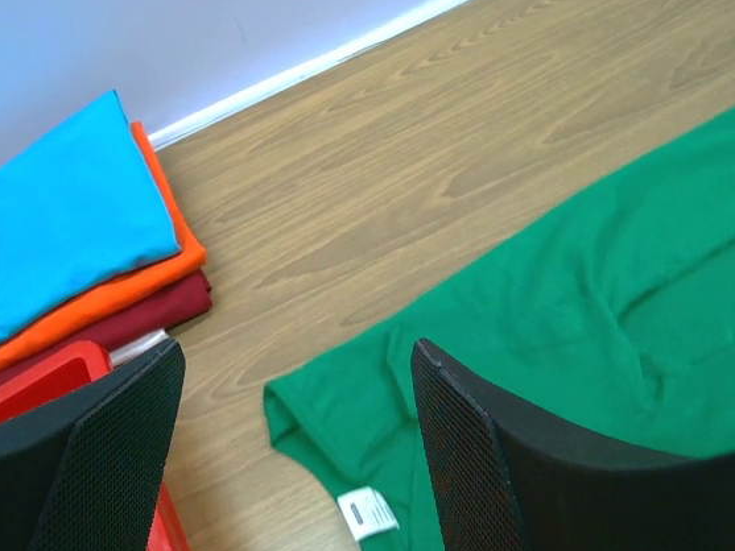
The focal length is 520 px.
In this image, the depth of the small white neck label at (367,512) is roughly 346 mm.
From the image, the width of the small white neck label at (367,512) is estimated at 29 mm.
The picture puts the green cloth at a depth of 379 mm.
